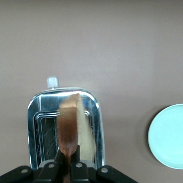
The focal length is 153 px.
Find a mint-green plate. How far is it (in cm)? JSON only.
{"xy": [177, 135], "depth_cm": 46.8}
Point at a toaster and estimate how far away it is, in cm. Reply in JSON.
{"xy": [34, 130], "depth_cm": 30.4}
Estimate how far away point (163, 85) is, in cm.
47.0
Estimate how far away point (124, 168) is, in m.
0.48
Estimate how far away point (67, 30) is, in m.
0.48
